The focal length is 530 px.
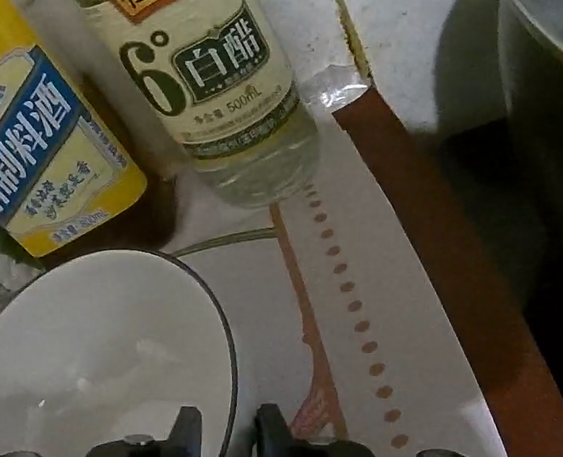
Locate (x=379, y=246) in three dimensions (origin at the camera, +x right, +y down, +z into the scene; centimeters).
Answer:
(4.1, 0.7, 22.1)

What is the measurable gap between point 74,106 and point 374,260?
0.462 ft

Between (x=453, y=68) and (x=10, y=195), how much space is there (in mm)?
249

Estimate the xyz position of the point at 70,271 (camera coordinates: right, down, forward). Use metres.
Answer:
(-0.072, 0.014, 0.173)

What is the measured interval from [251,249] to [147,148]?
3.15 inches

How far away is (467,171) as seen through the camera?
278 mm

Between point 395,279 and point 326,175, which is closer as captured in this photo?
point 395,279

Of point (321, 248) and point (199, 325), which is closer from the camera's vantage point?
point (199, 325)

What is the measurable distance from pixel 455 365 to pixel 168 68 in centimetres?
15.4

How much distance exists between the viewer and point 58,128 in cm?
21.1

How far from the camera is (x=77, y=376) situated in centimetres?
17.7

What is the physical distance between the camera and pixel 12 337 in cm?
16.9

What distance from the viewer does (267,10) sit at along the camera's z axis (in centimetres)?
25.8

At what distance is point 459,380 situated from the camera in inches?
6.81

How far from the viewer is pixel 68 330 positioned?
17.6cm

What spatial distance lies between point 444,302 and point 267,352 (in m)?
0.072

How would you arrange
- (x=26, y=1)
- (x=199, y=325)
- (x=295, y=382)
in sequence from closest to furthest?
(x=199, y=325)
(x=295, y=382)
(x=26, y=1)

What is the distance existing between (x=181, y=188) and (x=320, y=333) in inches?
4.75

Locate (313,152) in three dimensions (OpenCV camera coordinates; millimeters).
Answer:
(16, -37, 257)

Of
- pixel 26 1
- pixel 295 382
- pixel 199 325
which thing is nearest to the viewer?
pixel 199 325

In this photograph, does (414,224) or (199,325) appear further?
(414,224)

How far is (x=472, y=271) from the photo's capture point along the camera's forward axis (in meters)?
0.196

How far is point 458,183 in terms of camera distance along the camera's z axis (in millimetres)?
274
